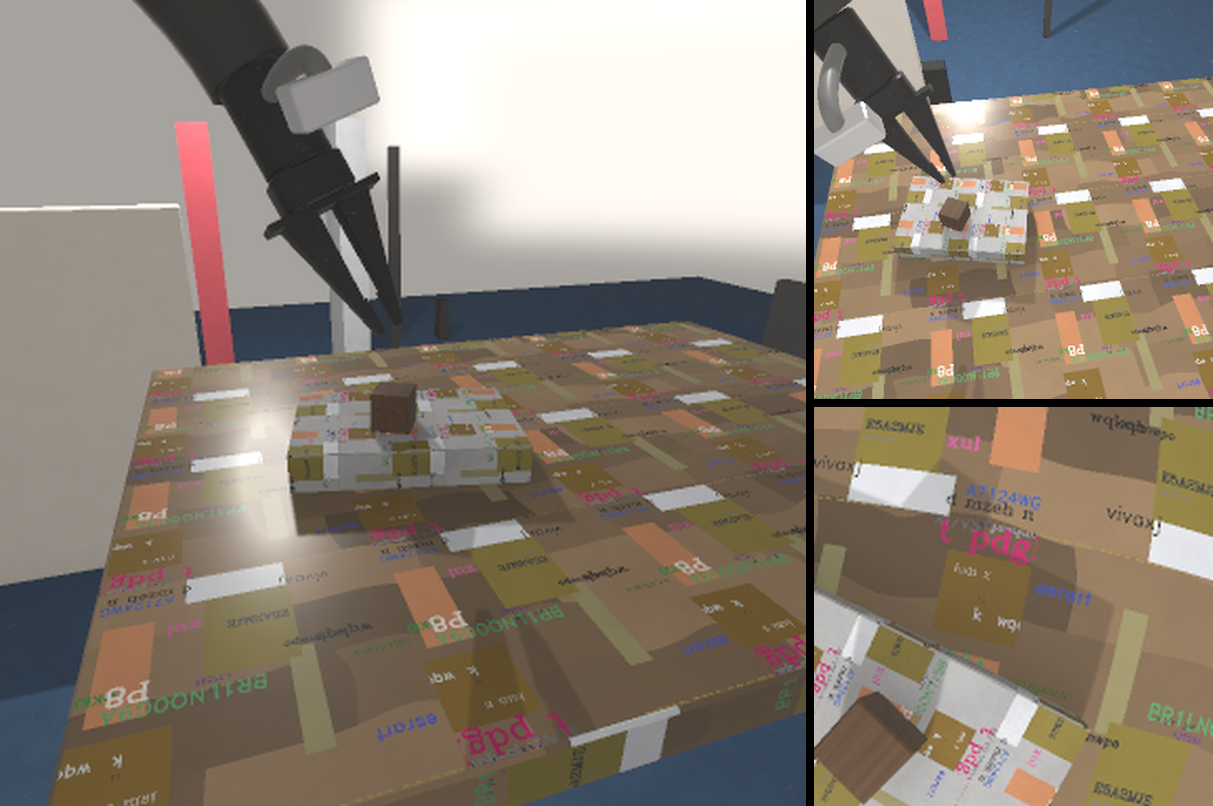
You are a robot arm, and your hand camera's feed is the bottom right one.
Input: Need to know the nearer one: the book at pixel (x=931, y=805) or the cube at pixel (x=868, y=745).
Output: cube
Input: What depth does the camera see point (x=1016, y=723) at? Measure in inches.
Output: 8.2
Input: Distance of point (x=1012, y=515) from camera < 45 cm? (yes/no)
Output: Yes
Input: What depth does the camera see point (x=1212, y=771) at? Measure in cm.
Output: 23.5
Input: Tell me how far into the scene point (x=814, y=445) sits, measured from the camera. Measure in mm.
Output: 247
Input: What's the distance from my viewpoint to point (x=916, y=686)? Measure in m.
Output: 0.209
